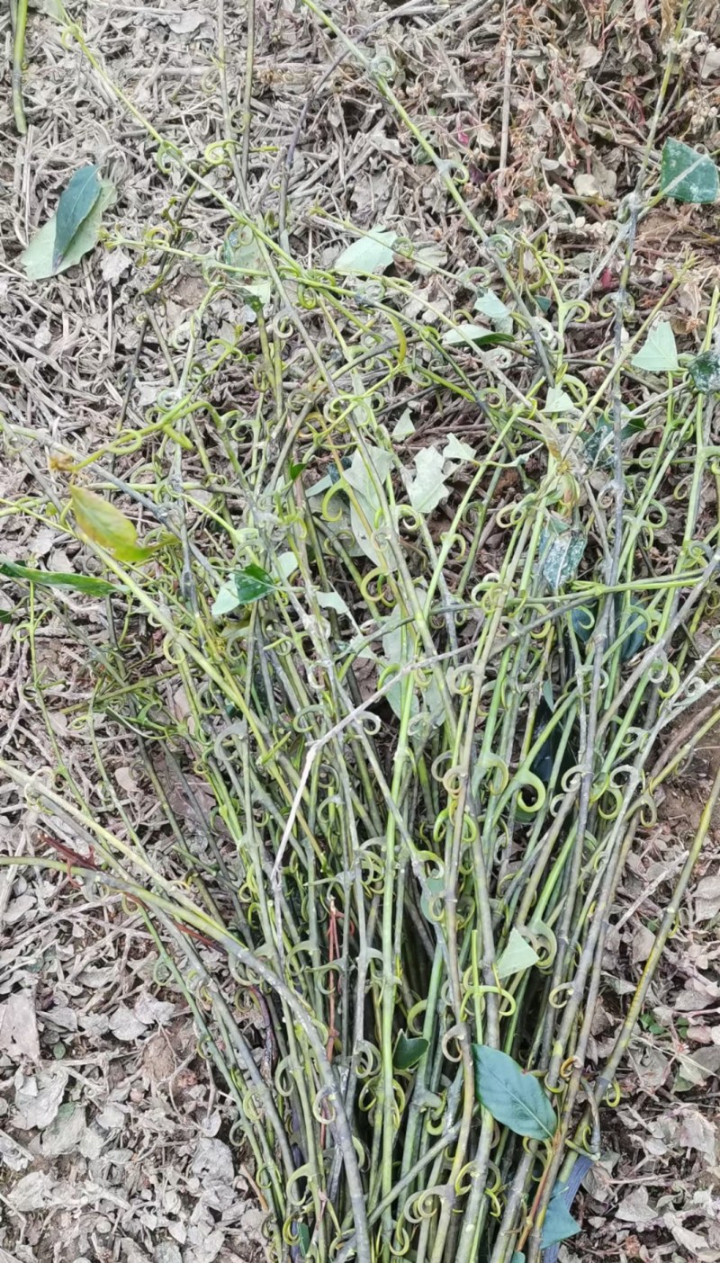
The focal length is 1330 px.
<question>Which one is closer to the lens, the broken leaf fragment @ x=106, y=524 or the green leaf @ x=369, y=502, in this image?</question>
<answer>broken leaf fragment</answer>
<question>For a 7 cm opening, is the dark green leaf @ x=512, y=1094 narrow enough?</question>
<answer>Yes.</answer>
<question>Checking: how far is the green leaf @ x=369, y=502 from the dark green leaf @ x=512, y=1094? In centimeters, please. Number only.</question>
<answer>40.0</answer>
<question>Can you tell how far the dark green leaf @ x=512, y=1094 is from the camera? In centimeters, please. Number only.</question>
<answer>79.2</answer>
